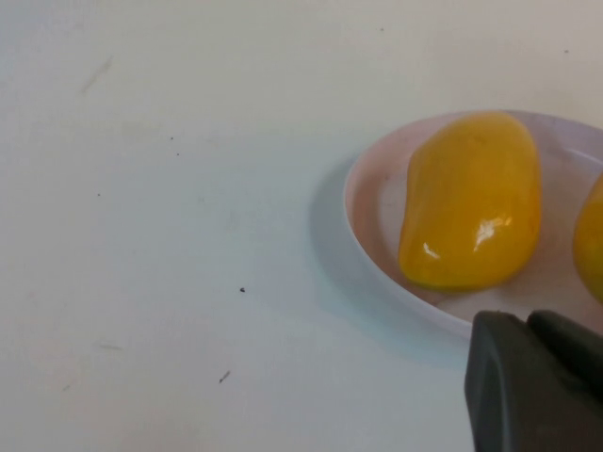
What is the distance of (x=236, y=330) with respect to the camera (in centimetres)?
26.6

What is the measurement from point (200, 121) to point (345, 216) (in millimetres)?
158

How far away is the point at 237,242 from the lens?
12.20 inches

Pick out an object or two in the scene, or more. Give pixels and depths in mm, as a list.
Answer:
- pink plate (372,255): 295 mm

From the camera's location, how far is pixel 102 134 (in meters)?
0.390

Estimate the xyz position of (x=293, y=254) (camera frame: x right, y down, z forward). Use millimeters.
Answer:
(-3, 8, 303)

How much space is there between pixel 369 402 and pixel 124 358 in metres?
0.109

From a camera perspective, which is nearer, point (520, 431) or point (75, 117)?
point (520, 431)

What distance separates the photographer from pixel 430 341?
0.260 m

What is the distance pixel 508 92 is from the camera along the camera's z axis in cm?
42.1

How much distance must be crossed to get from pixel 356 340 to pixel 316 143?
161mm

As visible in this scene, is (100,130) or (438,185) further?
(100,130)

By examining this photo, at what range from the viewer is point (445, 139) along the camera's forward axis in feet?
0.923

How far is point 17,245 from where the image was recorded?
12.22 inches

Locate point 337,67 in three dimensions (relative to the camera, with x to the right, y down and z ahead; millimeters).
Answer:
(31, -136, 455)

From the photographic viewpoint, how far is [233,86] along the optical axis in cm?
43.6

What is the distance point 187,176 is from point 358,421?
0.190 m

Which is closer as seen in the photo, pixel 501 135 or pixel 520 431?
pixel 520 431
